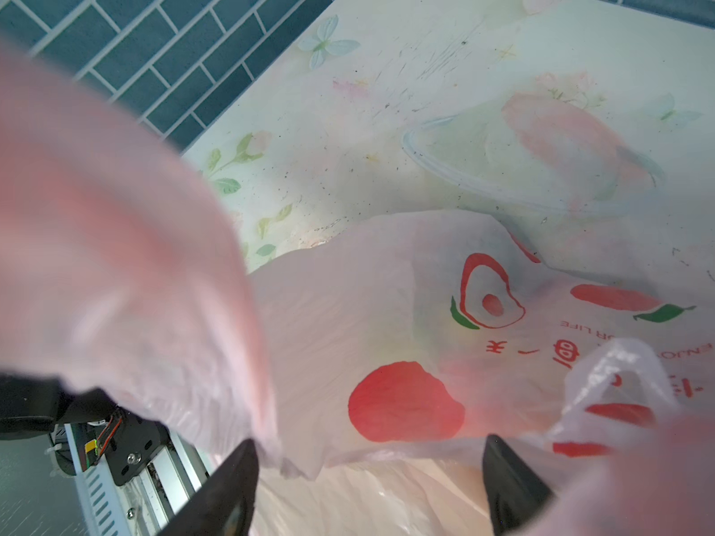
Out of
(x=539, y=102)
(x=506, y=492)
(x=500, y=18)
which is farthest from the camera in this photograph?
(x=500, y=18)

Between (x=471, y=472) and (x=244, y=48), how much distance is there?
0.669m

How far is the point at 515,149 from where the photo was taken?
35.6 centimetres

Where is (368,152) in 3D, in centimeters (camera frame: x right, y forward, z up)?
(1.5, 41.6, 14.6)

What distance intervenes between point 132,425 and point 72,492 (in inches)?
3.99

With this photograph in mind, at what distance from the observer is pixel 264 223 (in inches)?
16.61

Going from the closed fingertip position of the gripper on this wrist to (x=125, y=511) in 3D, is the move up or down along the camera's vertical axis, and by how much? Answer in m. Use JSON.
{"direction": "down", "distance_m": 0.196}

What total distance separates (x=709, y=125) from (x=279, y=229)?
48.4 centimetres

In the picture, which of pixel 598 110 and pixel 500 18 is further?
pixel 500 18

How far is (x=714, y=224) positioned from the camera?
0.273 m

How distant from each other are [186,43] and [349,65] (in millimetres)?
259

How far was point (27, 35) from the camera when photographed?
1.254ft

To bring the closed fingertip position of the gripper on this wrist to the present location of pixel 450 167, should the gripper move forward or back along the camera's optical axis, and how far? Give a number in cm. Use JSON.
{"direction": "forward", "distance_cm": 27.8}

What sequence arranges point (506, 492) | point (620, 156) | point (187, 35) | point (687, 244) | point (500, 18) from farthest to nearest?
point (187, 35) → point (500, 18) → point (620, 156) → point (687, 244) → point (506, 492)

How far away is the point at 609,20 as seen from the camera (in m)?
0.387

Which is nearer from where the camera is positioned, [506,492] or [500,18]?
[506,492]

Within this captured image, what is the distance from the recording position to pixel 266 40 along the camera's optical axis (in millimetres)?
562

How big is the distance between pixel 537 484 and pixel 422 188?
33.6cm

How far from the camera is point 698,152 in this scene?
0.300 metres

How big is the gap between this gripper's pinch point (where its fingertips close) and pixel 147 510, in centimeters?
37.3

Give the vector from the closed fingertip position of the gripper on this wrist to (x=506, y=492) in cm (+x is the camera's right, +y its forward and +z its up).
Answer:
(3.6, -1.9, 0.0)

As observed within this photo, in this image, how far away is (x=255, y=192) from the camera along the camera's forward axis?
0.448 metres

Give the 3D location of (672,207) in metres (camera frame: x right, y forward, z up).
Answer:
(0.304, 0.288, 0.054)

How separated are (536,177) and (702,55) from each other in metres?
0.225

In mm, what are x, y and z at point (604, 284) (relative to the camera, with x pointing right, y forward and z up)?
(233, 280, -15)

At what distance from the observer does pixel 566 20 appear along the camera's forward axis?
40.5 cm

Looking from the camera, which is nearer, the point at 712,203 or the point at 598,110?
the point at 712,203
